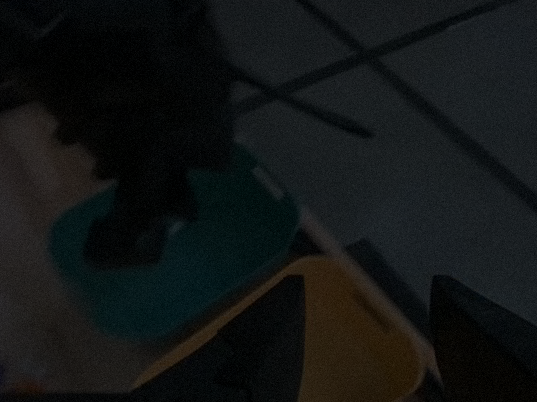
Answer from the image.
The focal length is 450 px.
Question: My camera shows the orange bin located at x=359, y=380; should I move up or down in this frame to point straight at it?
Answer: Down

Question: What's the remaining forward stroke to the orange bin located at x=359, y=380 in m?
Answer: Roughly 0.240 meters

